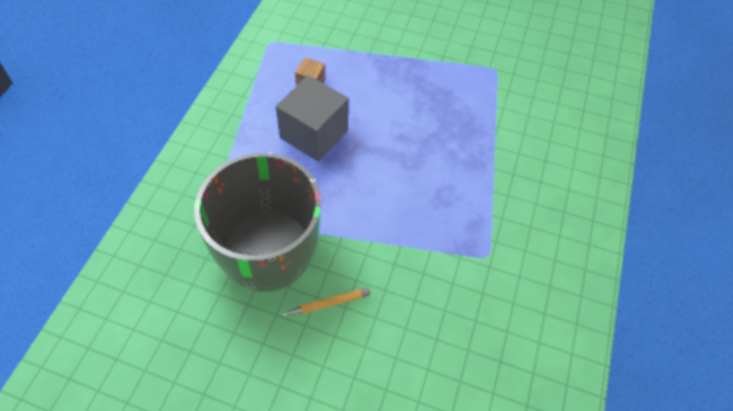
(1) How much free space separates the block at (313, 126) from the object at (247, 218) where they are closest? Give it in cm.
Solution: 7.0 centimetres
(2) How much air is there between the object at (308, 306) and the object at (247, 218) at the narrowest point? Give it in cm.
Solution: 2.5 centimetres
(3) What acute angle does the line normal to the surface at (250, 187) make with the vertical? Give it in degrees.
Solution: 83 degrees
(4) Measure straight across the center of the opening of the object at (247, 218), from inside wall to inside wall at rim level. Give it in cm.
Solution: 11.5 centimetres
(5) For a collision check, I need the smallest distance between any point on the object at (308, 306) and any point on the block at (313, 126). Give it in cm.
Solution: 17.5 centimetres
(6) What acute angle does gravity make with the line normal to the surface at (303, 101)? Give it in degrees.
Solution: 0 degrees
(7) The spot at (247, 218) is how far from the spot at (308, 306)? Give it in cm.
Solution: 13.1 centimetres
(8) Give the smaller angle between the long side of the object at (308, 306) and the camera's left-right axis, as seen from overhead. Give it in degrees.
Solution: 17 degrees
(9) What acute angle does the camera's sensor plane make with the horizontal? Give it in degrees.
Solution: 32 degrees
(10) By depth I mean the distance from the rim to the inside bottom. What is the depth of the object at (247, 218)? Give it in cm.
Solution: 9.5 centimetres
